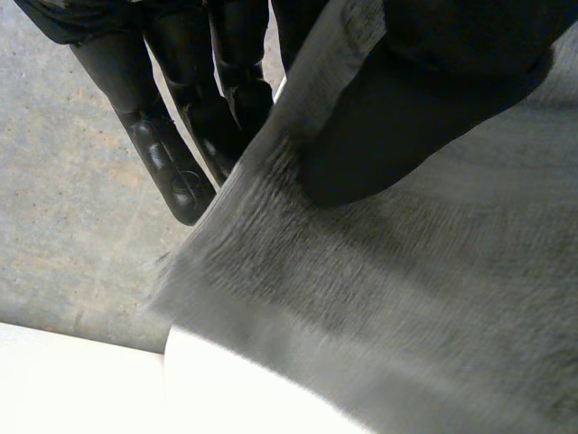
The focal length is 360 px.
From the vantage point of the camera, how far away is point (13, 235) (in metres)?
0.482

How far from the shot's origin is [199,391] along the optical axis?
391 mm

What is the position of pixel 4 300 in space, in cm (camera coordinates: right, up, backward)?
(-40.3, -11.4, -49.8)

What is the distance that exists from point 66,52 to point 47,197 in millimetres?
193

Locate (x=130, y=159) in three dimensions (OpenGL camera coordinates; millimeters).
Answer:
(-230, 87, -510)

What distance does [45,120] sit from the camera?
1.518 ft

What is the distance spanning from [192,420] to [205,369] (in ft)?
0.171

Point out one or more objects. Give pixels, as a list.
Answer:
- towel (405, 299)

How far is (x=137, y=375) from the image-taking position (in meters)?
0.504

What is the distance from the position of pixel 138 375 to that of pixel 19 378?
0.140 m

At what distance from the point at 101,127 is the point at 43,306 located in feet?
0.901

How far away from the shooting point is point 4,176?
0.462m

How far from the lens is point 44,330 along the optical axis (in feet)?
1.724

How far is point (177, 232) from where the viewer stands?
1.833 feet

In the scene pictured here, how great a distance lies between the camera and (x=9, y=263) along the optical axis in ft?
1.603

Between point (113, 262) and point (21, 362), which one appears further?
point (113, 262)
